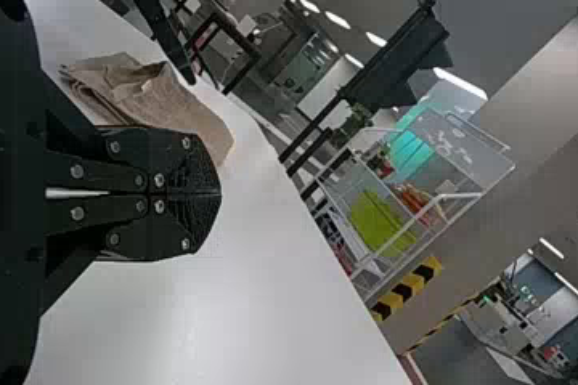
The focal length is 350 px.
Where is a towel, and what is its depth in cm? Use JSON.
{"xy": [135, 93], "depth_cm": 44.8}
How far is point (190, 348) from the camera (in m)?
0.267
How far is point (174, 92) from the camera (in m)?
0.530
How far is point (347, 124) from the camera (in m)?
9.713
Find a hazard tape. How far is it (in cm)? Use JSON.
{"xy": [411, 284], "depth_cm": 224.9}
